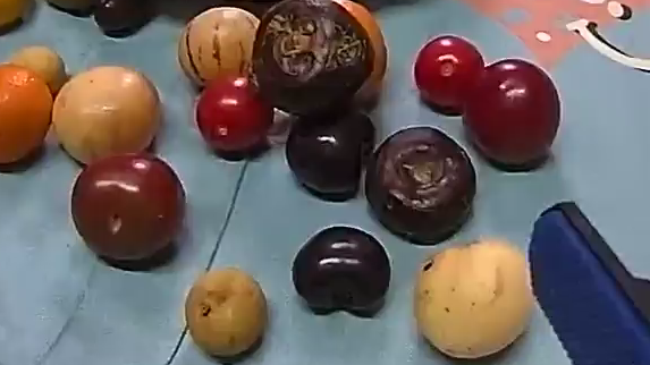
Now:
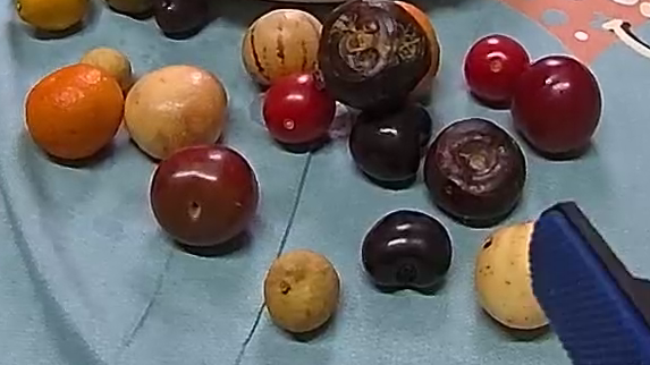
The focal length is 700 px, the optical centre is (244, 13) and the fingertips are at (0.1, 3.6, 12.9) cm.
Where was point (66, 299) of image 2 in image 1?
out of view
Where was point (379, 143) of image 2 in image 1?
[317, 152]
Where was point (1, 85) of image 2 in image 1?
out of view
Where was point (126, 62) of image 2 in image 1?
[59, 62]
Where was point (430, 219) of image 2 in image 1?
[367, 237]
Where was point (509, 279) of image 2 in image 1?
[448, 306]
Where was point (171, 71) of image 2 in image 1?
[102, 73]
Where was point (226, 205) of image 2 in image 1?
[148, 218]
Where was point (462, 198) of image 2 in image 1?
[404, 214]
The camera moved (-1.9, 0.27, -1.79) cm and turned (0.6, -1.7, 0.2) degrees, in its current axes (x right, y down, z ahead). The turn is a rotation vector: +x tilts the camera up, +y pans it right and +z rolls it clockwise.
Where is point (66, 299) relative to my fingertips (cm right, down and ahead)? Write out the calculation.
In image 1: out of view, so can't triangulate
Depth ~ 22.7 cm
Right of the camera ~ -6.3 cm
Down from the camera ~ 10.1 cm
From the fingertips = (right, down, depth) - fingertips = (-6.3, 10.1, 22.7) - (0.1, 3.6, 12.9) = (-6.4, 6.5, 9.8) cm
Between the fingers? no
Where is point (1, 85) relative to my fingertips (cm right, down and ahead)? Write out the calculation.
In image 1: out of view, so can't triangulate
Depth ~ 33.5 cm
Right of the camera ~ -12.2 cm
Down from the camera ~ 3.6 cm
From the fingertips = (right, down, depth) - fingertips = (-12.2, 3.6, 33.5) - (0.1, 3.6, 12.9) = (-12.3, 0.0, 20.6) cm
Between the fingers? no
